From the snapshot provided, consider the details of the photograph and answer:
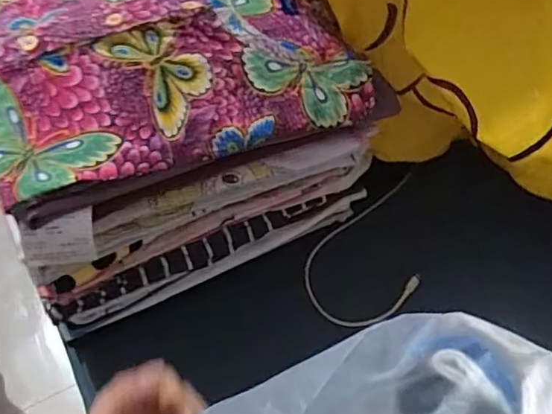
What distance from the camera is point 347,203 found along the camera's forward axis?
2.218ft

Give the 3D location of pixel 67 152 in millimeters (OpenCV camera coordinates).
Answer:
(-167, -44, 449)

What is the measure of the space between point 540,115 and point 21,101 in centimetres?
45.4

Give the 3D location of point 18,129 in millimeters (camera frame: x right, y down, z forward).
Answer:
(-211, -64, 456)

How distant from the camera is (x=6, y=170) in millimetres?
431

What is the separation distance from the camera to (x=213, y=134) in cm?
47.6

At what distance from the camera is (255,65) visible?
501mm

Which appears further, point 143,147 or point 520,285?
point 520,285

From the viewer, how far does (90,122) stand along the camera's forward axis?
46.4 cm

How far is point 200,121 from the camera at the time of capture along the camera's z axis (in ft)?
1.560

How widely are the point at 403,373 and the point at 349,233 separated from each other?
0.447 metres

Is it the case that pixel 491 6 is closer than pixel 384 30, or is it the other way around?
pixel 491 6

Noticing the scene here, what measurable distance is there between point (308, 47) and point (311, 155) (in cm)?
9.8

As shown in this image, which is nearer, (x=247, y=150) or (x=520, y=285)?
(x=247, y=150)

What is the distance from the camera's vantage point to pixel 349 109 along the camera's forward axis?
1.721ft

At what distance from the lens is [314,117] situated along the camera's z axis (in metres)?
0.512

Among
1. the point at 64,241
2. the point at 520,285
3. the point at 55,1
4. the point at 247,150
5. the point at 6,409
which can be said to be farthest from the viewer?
the point at 6,409

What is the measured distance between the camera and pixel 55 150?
449 mm

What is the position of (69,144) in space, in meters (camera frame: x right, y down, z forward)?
(-0.167, -0.051, 0.453)

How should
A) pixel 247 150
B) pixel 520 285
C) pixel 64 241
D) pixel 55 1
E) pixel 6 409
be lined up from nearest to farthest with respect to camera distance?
pixel 64 241 → pixel 247 150 → pixel 55 1 → pixel 520 285 → pixel 6 409

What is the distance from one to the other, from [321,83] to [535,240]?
361mm

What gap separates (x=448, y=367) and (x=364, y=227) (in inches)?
17.43

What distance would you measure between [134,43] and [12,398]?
1.164 m
